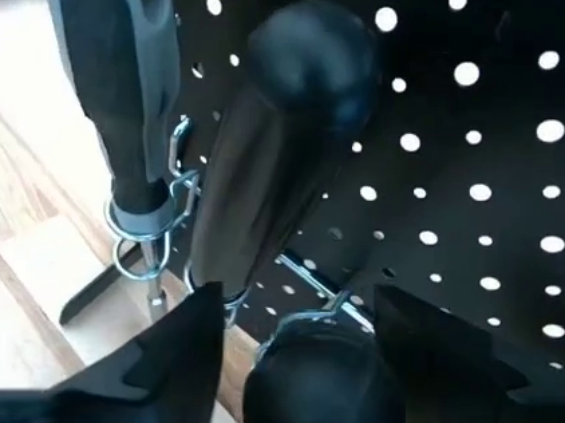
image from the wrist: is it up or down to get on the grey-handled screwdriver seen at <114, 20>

up

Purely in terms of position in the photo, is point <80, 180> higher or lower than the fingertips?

higher

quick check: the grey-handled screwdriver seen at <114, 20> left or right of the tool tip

left

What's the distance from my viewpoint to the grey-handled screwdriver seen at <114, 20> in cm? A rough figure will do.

10 cm

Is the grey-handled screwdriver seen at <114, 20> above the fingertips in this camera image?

yes

